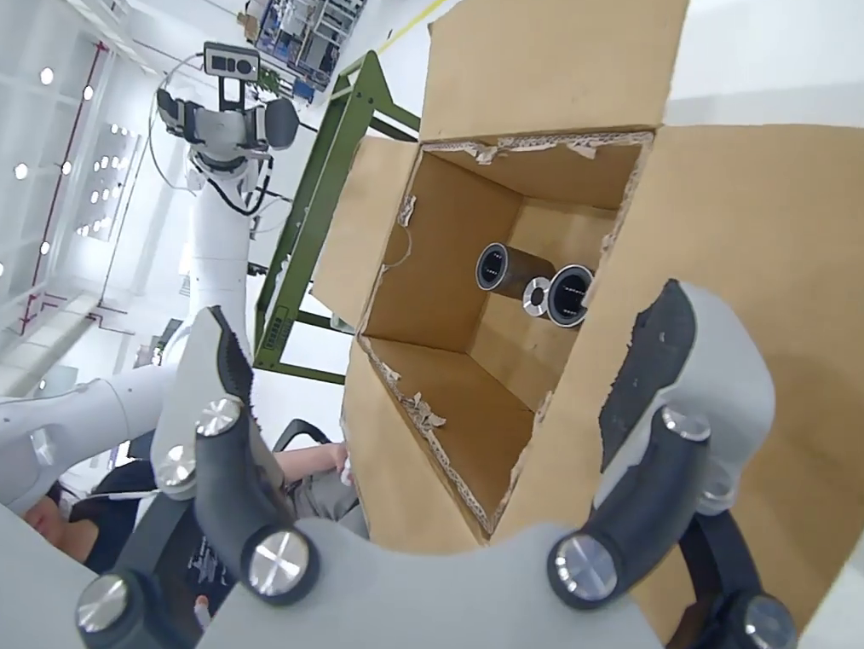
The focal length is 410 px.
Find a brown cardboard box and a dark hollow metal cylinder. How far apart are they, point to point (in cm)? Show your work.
Brown cardboard box: pixel (847, 246), depth ~ 11.4 cm
Dark hollow metal cylinder: pixel (502, 271), depth ~ 40.1 cm
Offset in the image plane ~ 6.9 cm
Depth offset = 40.1 - 11.4 = 28.7 cm
Straight-line distance = sqrt(offset in the image plane**2 + depth offset**2) = sqrt(6.9**2 + 28.7**2) = 29.5 cm
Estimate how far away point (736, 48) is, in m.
0.320
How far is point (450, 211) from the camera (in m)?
0.476
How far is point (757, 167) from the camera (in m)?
0.143
